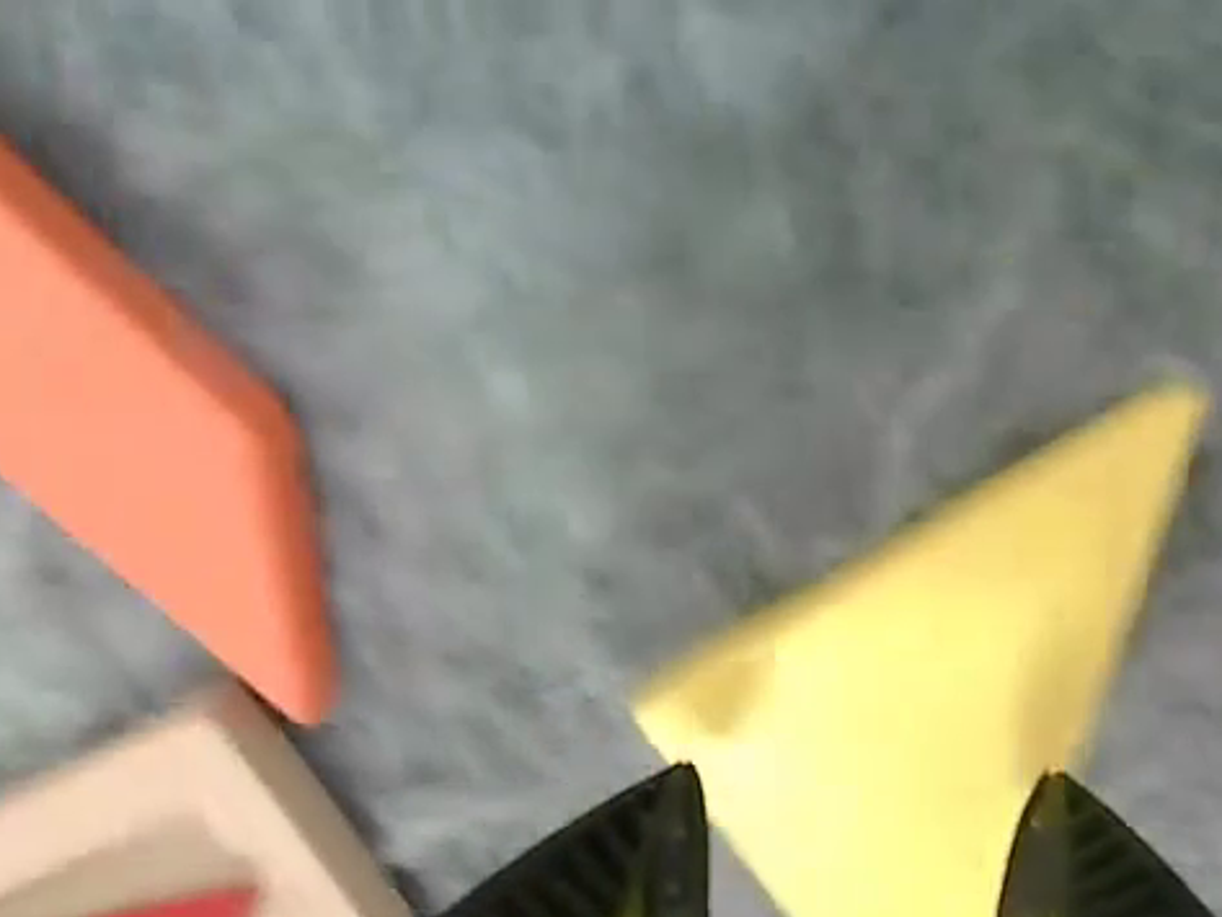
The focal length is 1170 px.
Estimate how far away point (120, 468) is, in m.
0.12
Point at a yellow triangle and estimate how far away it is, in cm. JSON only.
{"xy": [869, 729], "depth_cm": 13.7}
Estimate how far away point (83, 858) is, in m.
0.15
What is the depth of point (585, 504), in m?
0.13
